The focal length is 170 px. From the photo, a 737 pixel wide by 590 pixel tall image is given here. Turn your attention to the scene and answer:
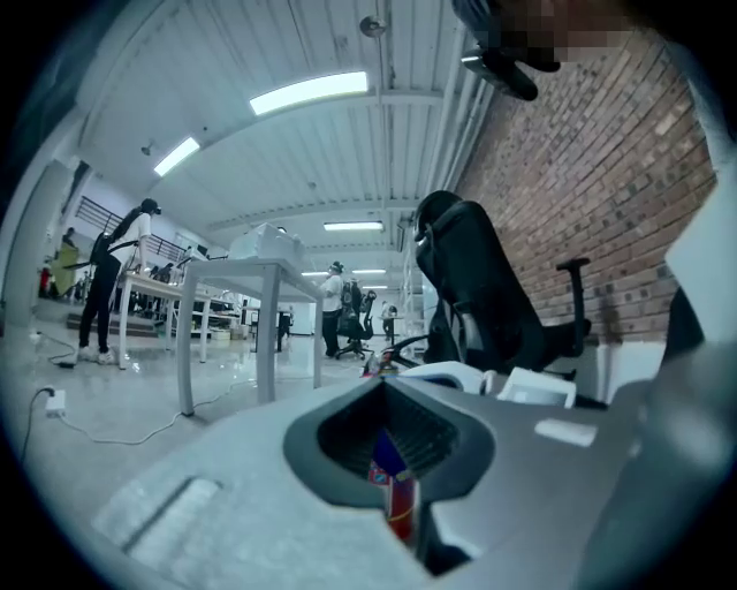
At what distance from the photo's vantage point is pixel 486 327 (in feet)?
1.84

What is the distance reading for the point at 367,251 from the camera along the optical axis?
460.9cm

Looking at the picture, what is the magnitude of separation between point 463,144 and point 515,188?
0.96 m

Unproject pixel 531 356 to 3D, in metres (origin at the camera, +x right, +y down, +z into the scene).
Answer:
(0.492, 0.200, 0.421)

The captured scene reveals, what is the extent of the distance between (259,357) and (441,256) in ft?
2.54

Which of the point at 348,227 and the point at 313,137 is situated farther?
the point at 348,227

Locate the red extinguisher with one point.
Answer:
(400, 506)

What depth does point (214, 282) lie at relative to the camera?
2.623 feet

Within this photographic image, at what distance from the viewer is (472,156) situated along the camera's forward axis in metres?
1.53

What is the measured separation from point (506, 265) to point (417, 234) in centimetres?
35.5

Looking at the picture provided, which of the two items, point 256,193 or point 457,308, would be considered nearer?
point 457,308

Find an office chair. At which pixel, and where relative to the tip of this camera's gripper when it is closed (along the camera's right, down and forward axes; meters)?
[485, 288], offset (0.375, -0.071, 0.438)

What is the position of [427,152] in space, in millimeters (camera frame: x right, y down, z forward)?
(729, -1986, 1990)

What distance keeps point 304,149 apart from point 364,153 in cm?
85.4

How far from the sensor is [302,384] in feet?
4.16

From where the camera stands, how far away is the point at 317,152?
78.91 inches

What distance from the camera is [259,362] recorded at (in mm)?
549

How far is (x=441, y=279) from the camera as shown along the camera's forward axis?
58.2cm

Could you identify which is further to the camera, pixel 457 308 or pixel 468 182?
pixel 468 182
